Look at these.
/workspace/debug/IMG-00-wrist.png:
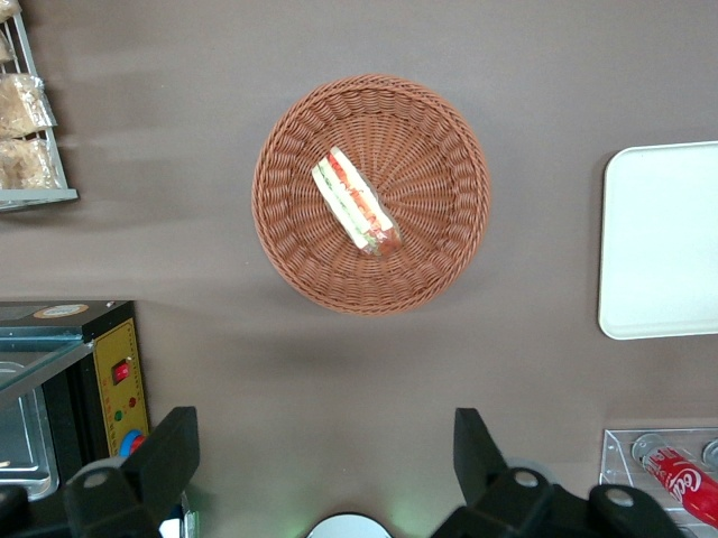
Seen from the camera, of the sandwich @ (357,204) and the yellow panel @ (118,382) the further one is the yellow panel.
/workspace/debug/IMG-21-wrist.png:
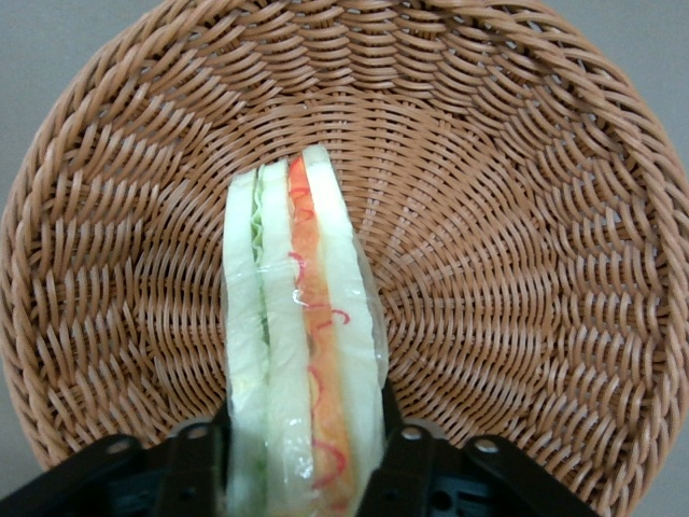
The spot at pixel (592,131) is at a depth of 167 millimetres.
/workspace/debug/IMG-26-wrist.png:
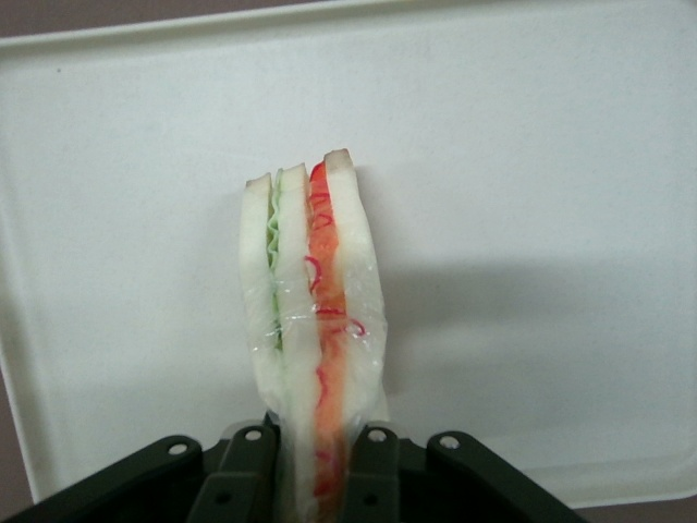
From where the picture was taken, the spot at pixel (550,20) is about 203 millimetres away.
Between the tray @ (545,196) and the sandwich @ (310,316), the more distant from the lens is the tray.
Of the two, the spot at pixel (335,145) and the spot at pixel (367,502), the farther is the spot at pixel (335,145).
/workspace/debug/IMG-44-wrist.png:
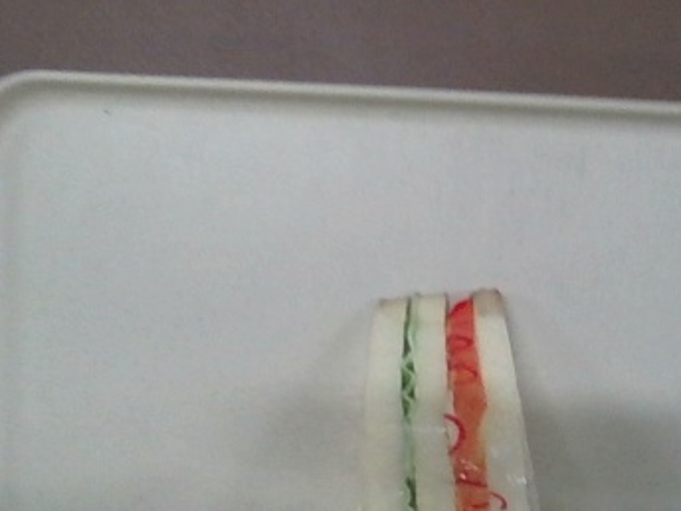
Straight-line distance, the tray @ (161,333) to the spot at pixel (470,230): 123 millimetres.
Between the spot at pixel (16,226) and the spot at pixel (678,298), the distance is 250 millimetres.
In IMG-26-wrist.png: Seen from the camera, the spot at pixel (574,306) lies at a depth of 223 millimetres.
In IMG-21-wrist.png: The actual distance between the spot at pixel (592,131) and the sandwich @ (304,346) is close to 142 millimetres.
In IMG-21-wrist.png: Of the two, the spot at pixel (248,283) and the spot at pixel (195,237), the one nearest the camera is the spot at pixel (248,283).
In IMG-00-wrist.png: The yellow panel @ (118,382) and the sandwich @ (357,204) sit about 404 millimetres from each other.
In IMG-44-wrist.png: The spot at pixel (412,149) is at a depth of 287 millimetres.
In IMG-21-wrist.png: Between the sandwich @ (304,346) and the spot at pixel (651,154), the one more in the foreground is the sandwich @ (304,346).
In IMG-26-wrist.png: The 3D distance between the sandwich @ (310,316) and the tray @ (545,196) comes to 148 millimetres.
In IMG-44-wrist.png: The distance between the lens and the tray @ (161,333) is 297 millimetres.
